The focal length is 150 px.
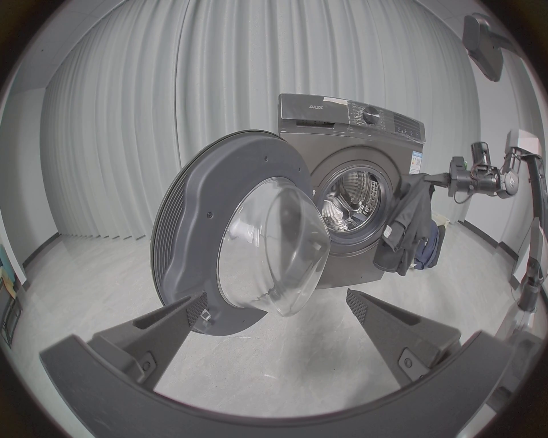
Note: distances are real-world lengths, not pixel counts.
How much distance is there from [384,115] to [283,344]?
94.1 centimetres

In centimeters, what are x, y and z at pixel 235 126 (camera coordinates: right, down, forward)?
(-24.8, -58.8, 82.7)

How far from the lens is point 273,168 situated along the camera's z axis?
0.256 metres

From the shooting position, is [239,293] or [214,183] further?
[239,293]

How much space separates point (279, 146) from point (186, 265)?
0.786ft

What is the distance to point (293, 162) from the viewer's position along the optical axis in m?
0.305

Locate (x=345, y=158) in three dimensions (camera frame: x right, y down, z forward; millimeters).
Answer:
(243, -208, 451)

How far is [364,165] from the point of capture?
45.5cm

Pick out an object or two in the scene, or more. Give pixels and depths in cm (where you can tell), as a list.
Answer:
- door (228,228): 20.5 cm
- pleated curtain (142,114)

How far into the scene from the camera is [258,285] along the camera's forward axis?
0.691 feet

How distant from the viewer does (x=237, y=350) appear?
45.8 centimetres

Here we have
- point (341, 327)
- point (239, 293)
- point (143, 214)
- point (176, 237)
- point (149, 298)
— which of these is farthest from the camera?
point (143, 214)

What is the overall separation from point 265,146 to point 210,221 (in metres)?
0.145

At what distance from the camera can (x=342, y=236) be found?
62.9cm

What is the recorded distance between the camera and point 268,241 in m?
0.216

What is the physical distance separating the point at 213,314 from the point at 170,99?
1183 mm

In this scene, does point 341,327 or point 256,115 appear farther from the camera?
point 256,115

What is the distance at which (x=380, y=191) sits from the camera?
0.528m
